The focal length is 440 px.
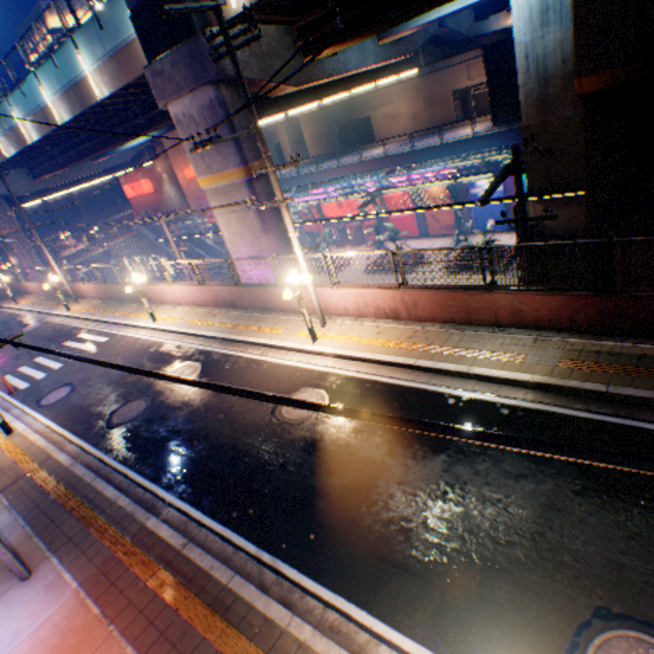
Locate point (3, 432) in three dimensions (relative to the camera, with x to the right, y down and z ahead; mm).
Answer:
(-10836, 3563, 14693)

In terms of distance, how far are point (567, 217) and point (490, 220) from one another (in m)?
14.8

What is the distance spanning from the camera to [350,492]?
8.35 meters

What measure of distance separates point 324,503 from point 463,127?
165 feet

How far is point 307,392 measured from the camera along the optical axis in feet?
38.8

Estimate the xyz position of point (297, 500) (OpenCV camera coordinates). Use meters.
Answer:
(-0.57, 3.39, 8.54)

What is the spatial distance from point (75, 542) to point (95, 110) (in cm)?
2185

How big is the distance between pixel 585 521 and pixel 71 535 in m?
9.75

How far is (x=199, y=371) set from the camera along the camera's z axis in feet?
48.9

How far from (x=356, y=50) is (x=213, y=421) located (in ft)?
55.9

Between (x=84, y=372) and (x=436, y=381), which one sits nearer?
(x=436, y=381)

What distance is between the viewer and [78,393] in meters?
16.2

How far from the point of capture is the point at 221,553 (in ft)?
26.0

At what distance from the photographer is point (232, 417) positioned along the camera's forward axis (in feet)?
38.8

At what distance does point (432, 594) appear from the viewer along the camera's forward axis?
20.4 ft

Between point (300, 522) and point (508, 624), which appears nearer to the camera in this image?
point (508, 624)

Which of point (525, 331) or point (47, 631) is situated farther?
point (525, 331)

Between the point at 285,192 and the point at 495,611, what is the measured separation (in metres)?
38.0

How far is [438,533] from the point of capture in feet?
23.1

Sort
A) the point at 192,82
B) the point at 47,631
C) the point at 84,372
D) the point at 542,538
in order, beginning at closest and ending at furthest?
the point at 542,538
the point at 47,631
the point at 192,82
the point at 84,372

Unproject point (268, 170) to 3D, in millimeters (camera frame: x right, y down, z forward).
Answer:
(-1620, -4328, 12467)

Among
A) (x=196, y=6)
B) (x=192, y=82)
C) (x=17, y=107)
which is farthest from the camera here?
(x=17, y=107)

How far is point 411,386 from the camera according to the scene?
1070 cm
